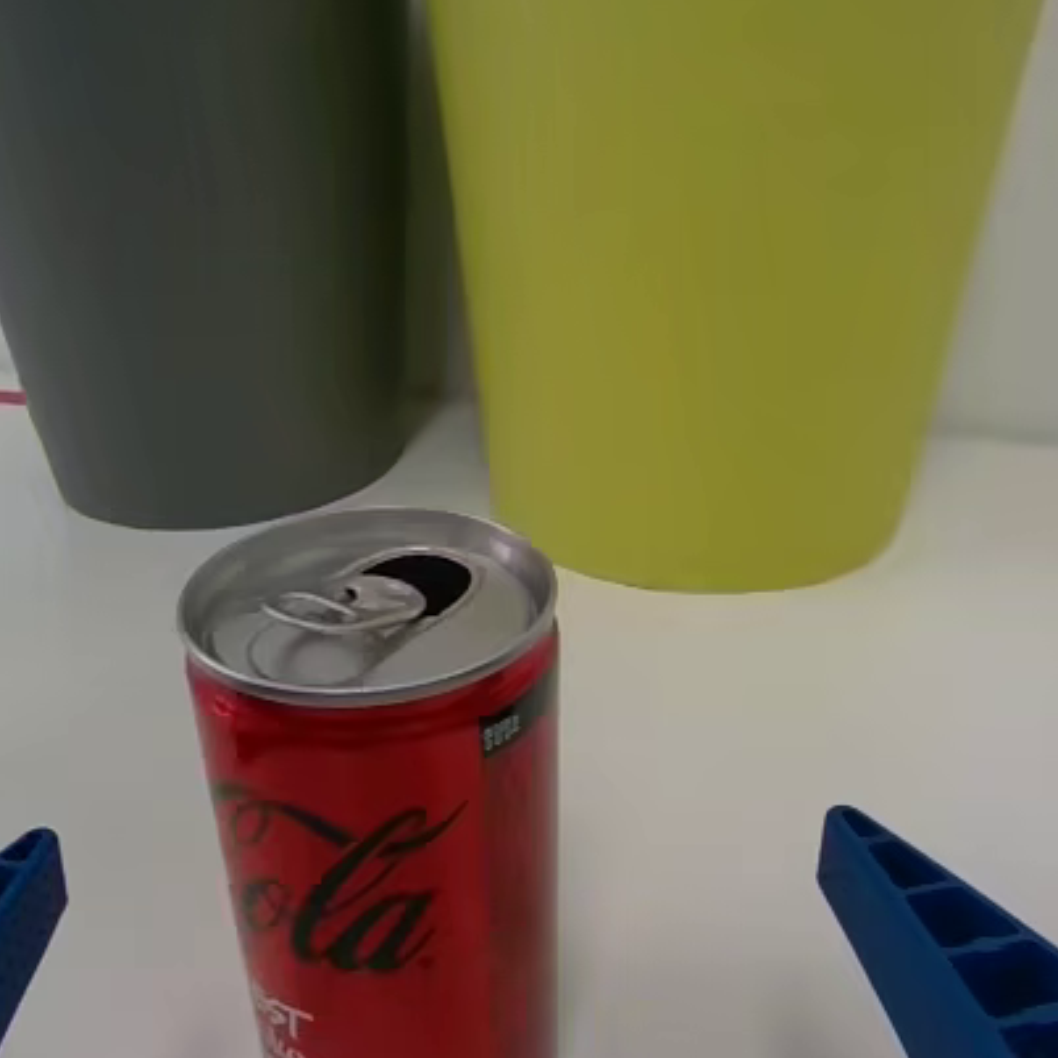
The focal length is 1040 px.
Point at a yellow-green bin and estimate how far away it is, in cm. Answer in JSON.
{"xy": [725, 117], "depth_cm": 26.5}
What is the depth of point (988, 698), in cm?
28.4
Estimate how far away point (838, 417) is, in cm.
31.6
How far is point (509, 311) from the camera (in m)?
0.332
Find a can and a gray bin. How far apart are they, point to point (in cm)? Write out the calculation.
Can: pixel (380, 743), depth ≈ 12.3 cm
Gray bin: pixel (177, 146), depth ≈ 33.3 cm
Gap across the image ≈ 17.3 cm
Depth gap = 33.3 − 12.3 = 21.0 cm
Straight-line distance = √(gap across the image² + depth gap²) = √(17.3² + 21.0²) = 27.2 cm
